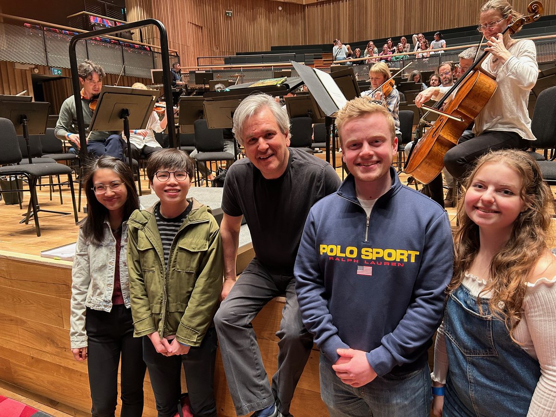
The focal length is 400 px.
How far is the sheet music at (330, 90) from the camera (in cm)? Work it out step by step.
Opposite edges: (315, 68), (341, 108)
Actual size ≈ 27.9 cm
Size in the image = √((341 - 315)² + (108 - 68)²) = 48 px
Depth = focal length · actual size / size in the image = 400 · 27.9 / 48 = 232.5 cm
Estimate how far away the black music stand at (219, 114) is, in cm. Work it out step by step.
Opposite edges: (203, 101), (240, 101)
Actual size ≈ 33.7 cm
Size in the image = 240 - 203 = 37 px
Depth = focal length · actual size / size in the image = 400 · 33.7 / 37 = 364.3 cm
